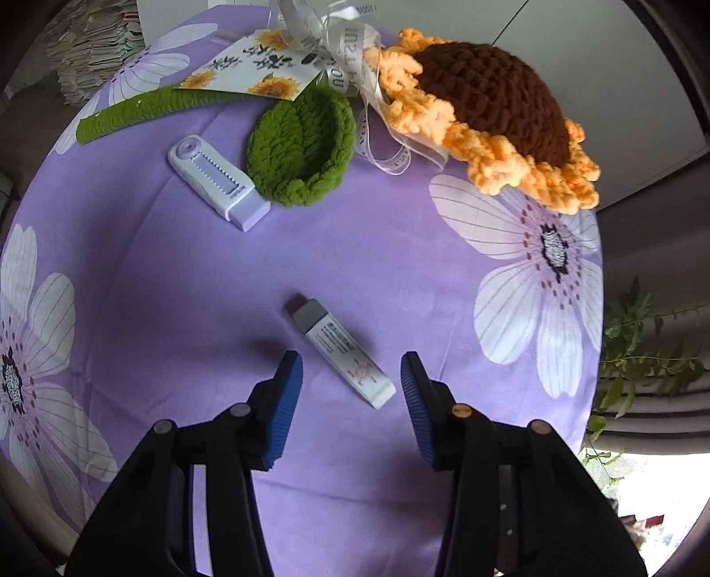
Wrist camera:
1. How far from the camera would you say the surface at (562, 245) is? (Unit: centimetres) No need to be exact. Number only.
20
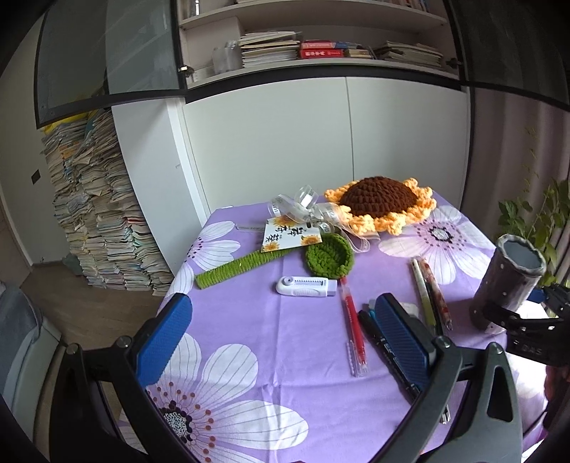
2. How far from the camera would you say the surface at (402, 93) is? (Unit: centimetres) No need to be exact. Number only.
53
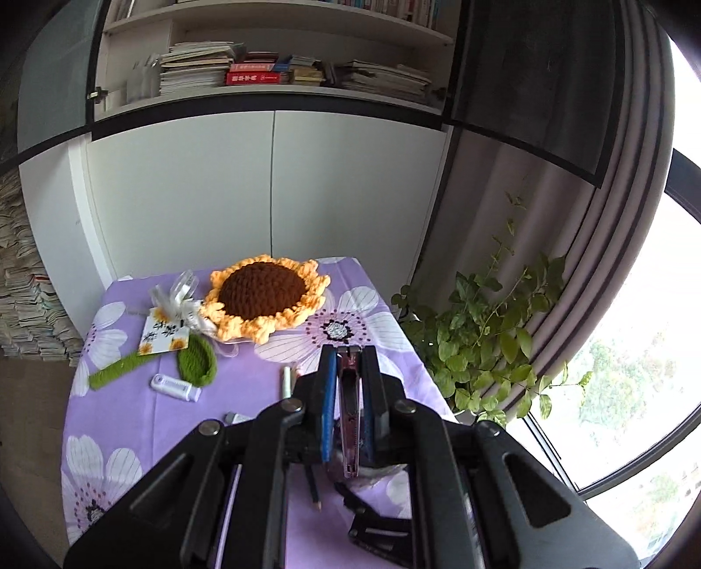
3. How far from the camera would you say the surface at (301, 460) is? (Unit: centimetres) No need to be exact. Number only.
7
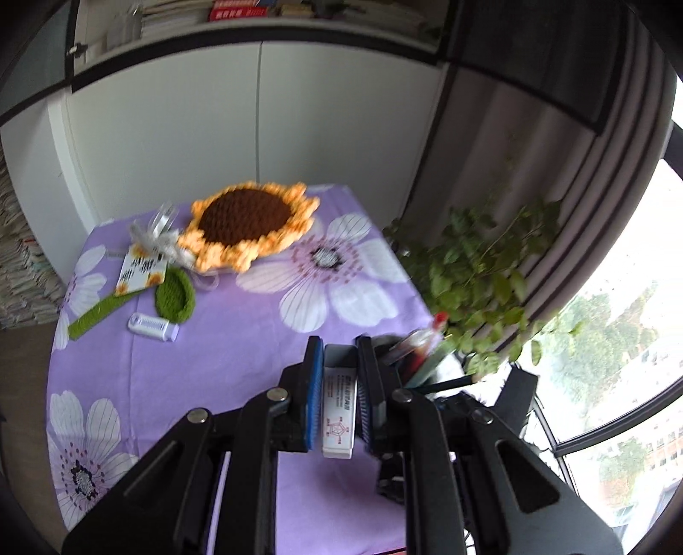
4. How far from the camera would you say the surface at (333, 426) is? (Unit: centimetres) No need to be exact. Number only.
11
